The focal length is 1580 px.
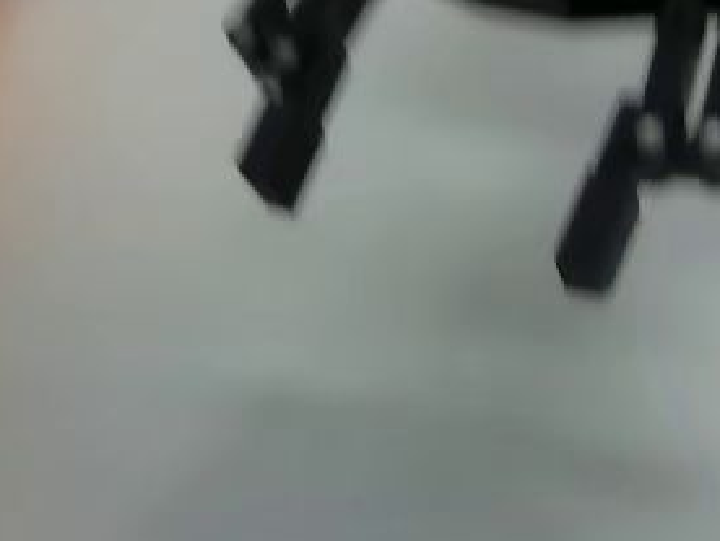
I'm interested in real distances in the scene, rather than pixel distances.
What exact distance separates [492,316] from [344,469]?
0.189 ft

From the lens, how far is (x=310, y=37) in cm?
27.7

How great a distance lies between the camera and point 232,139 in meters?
0.42

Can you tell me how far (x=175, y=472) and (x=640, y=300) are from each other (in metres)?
0.12

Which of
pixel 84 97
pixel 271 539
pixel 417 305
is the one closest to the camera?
pixel 271 539

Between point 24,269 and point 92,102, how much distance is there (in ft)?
0.21

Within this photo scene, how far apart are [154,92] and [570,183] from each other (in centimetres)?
11.4

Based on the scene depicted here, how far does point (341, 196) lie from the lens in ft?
1.32

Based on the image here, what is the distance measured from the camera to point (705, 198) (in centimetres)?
40.7

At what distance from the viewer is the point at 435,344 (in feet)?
1.21

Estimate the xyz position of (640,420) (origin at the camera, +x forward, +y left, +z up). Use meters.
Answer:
(0.356, -0.062, -0.033)

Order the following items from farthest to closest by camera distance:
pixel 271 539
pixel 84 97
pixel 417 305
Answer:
pixel 84 97 → pixel 417 305 → pixel 271 539

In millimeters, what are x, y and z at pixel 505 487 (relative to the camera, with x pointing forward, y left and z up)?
(342, -31, -47)

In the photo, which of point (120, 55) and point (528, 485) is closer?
point (528, 485)

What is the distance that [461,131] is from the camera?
1.384 feet

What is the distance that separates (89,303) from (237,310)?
36 millimetres

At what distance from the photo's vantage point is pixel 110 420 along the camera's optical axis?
350mm

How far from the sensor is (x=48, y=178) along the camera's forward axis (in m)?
0.40

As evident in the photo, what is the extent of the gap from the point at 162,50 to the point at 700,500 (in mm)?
196

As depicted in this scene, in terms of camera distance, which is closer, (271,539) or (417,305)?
(271,539)

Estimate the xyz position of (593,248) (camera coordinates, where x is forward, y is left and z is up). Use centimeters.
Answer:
(25.3, -3.6, 0.3)

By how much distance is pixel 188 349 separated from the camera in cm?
36.5

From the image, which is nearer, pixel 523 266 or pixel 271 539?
pixel 271 539
